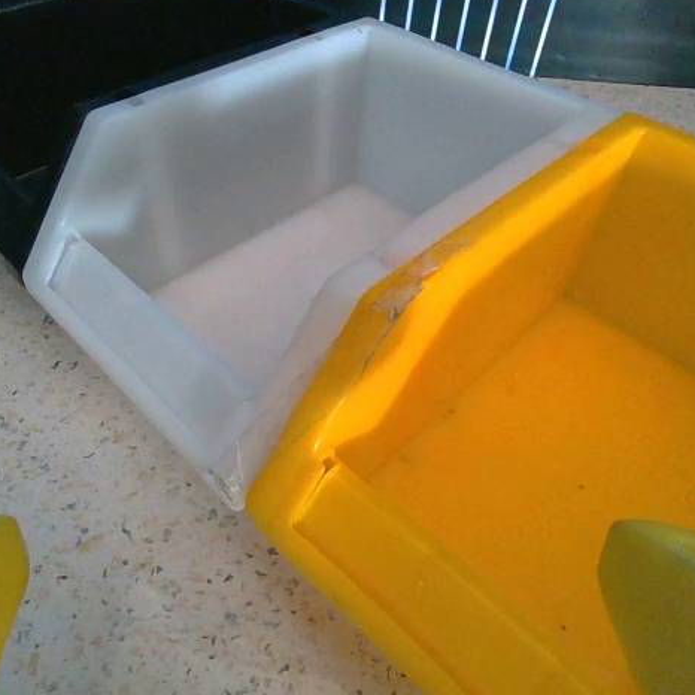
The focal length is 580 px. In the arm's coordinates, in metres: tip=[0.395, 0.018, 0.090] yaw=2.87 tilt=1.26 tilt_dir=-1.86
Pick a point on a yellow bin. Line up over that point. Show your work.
Yellow bin: at (452, 278)
Where the gripper would land: (297, 684)
Gap right in the image ≈ 0.035 m
Gap up in the image ≈ 0.072 m
Image right, in the arm's axes = (cos(yaw), sin(yaw)) = (cos(2.87), sin(2.87)) = (-0.963, 0.268)
Image up, in the arm's axes = (-sin(yaw), cos(yaw)) = (-0.268, -0.963)
Move = gap right × image right + gap up × image up = 0.035 × (-0.963, 0.268) + 0.072 × (-0.268, -0.963) = (-0.053, -0.060) m
Target = tip + move = (0.395, 0.018) + (-0.053, -0.060) = (0.342, -0.042) m
Length of the move = √((-0.053)² + (-0.060)²) = 0.080 m
Lined up before moving (within 0.02 m)? 0.080 ≥ 0.02, so no
